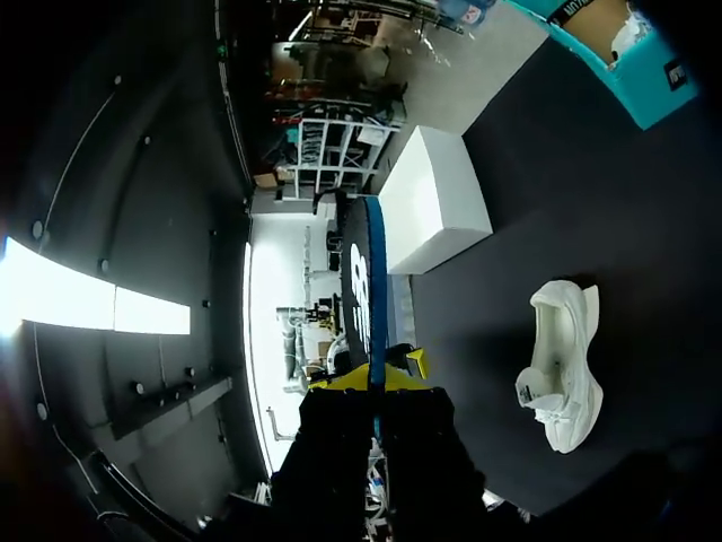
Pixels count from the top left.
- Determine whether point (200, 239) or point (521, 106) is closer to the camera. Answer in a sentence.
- From the camera's viewpoint, the closer of point (200, 239) and point (521, 106) is point (521, 106).
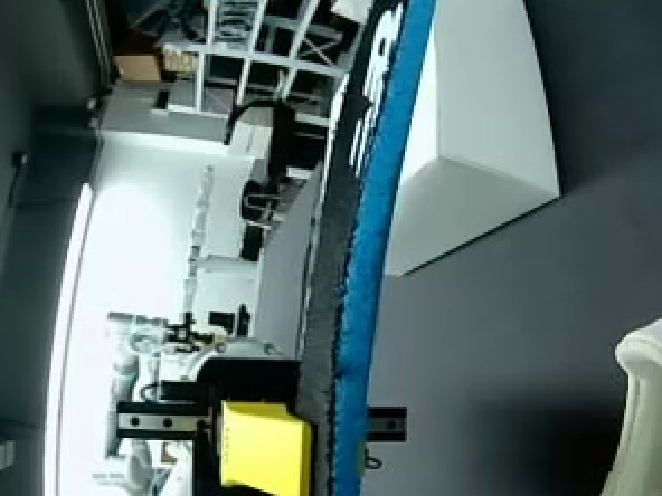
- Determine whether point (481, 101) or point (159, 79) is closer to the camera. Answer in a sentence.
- From the camera's viewpoint, the closer of point (481, 101) and point (159, 79) is point (481, 101).
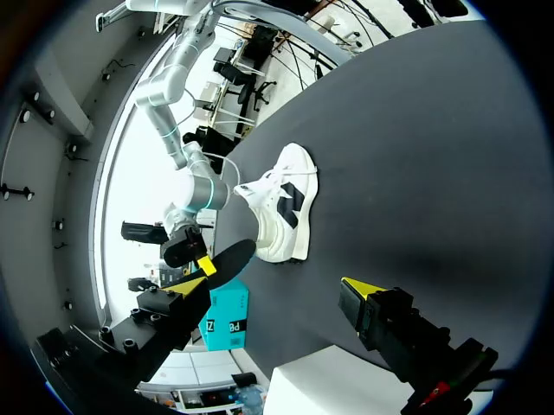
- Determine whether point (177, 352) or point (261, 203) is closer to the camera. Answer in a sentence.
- From the camera's viewpoint, the closer of point (177, 352) and point (261, 203) is point (261, 203).
